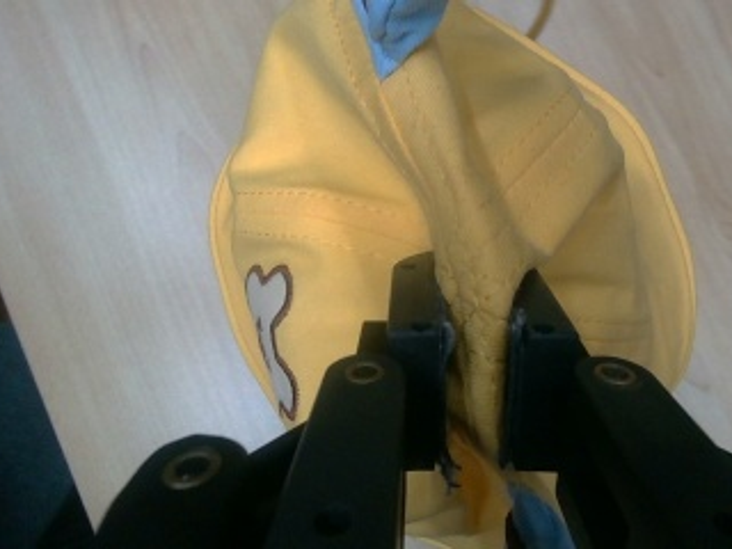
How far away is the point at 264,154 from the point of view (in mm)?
138

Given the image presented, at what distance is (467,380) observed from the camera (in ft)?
0.282

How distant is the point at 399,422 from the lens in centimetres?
6.3

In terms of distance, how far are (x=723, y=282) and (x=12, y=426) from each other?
0.472 meters

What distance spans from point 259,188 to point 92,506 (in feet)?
0.819

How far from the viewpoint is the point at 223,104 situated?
30.6 cm

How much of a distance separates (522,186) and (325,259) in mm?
50

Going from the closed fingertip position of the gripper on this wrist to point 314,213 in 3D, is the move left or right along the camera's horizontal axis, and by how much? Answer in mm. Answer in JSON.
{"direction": "left", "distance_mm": 31}

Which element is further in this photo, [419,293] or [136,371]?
[136,371]

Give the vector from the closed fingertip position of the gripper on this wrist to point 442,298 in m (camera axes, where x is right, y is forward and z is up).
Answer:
(-0.005, -0.023, 0.002)

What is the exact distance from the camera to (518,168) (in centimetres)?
11.7

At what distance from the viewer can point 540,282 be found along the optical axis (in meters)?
0.093

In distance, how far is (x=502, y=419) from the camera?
0.084 m

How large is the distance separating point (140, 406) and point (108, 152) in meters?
0.149

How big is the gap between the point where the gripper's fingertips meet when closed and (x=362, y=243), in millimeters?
24

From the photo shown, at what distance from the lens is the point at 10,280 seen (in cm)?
30.2

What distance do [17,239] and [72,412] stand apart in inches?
4.14

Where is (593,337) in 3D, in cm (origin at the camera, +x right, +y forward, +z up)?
(6.5, 13.7, -1.8)

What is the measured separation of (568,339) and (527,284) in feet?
0.062

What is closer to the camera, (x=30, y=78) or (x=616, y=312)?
(x=616, y=312)

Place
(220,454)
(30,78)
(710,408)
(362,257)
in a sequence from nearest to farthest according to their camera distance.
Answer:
1. (220,454)
2. (362,257)
3. (710,408)
4. (30,78)

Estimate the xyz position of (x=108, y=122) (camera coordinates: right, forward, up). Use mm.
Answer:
(-152, 308, 90)

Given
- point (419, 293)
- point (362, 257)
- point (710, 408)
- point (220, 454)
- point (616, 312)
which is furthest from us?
point (710, 408)

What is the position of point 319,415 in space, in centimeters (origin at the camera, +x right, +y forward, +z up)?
(-0.6, 6.5, -1.8)

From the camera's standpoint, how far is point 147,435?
292 mm

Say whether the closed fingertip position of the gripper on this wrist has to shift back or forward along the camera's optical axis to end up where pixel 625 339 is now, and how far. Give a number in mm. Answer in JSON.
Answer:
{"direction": "forward", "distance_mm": 33}

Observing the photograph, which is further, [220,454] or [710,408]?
[710,408]
